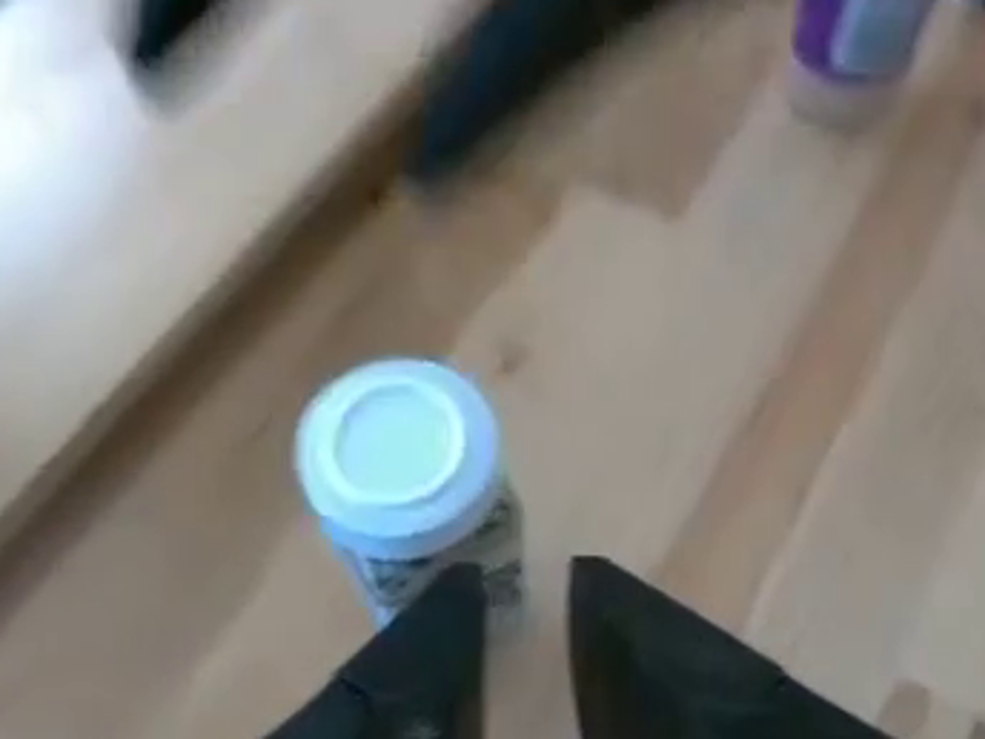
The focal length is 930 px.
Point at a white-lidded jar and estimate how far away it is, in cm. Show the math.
Location: (402, 468)
Opposite edges: (322, 523), (505, 474)
Size in pixels = √((505 - 322)² + (523 - 474)²) = 189 px
Actual size ≈ 4.1 cm
Depth = focal length · actual size / size in pixels = 930 · 4.1 / 189 = 20.2 cm
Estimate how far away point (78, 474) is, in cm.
33.8
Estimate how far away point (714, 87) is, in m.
0.39
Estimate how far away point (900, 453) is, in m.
0.30
